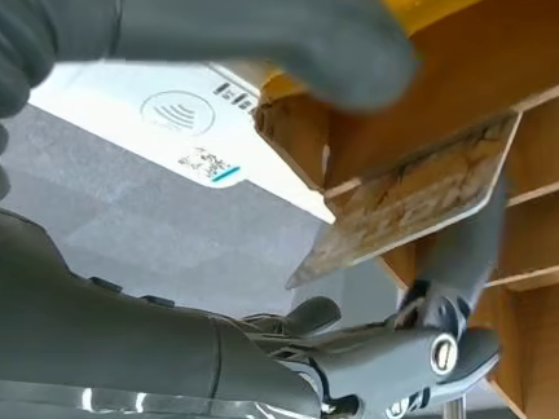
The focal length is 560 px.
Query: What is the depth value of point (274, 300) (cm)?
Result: Approximately 308.4cm.
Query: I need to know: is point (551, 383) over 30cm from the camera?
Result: No.
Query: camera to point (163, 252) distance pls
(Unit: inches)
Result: Approximately 105.9in.
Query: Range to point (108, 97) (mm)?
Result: Approximately 235mm.
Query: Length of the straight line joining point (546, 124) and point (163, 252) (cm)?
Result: Approximately 262.1cm.
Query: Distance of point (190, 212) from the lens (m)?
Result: Approximately 2.297m.
